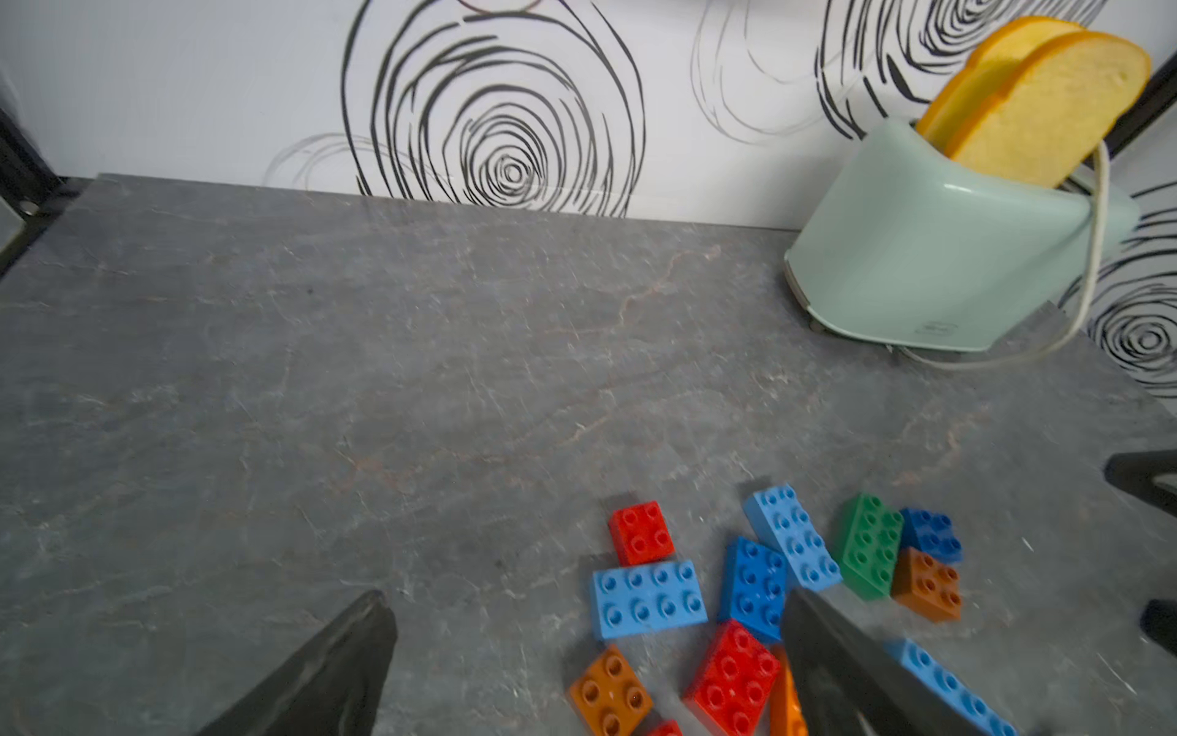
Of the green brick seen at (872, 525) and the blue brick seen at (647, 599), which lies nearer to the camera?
blue brick

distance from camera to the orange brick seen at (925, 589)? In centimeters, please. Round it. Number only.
27

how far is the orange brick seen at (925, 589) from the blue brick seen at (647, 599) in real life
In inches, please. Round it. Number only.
7

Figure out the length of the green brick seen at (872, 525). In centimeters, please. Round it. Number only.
7

